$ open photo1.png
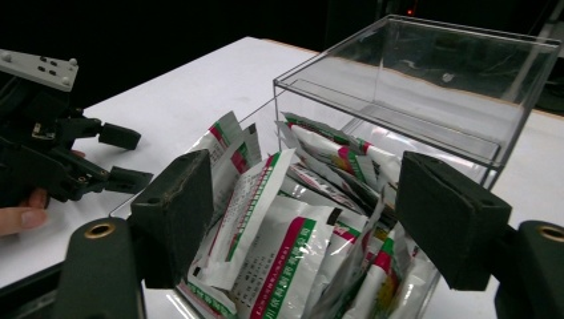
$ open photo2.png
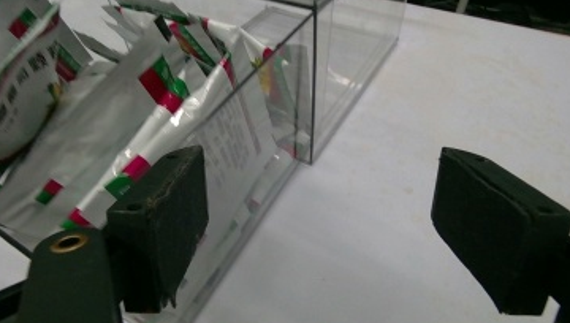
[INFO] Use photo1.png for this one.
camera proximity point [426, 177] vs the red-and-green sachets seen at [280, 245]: point [426, 177]
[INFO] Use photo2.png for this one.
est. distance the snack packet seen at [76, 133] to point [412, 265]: 0.175 m
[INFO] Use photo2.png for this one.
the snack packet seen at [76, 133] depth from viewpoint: 0.138 m
